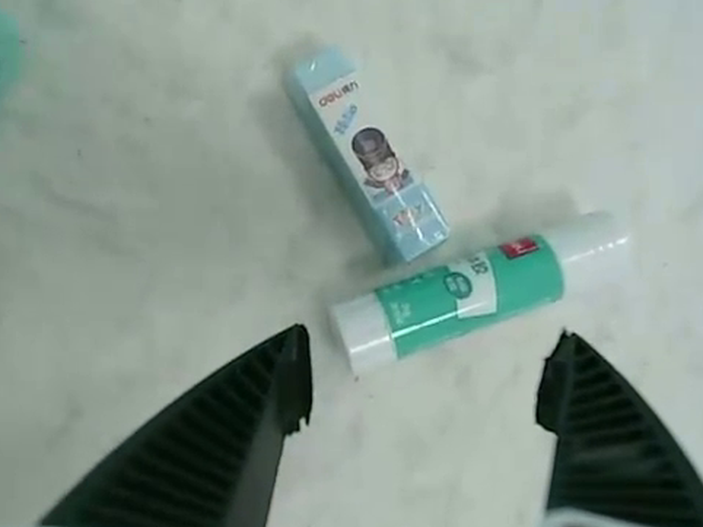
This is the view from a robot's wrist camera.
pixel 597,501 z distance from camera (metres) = 0.085
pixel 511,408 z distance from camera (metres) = 0.187
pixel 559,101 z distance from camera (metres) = 0.193
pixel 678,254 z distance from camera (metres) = 0.193
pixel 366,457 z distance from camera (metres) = 0.183
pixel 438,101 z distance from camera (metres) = 0.190
